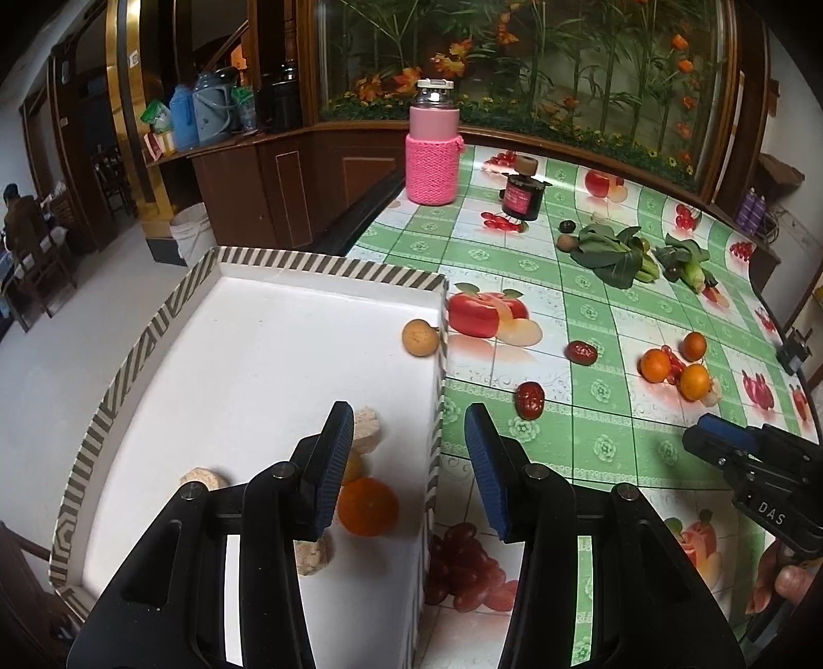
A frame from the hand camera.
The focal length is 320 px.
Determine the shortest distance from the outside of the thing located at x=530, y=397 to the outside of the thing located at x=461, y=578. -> 4.2 inches.
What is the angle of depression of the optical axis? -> 47 deg.
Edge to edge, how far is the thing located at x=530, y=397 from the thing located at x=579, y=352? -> 2.2 inches.
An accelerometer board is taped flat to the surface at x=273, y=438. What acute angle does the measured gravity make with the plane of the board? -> 90 deg.
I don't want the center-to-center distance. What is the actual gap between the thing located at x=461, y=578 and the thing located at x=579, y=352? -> 7.1 inches.
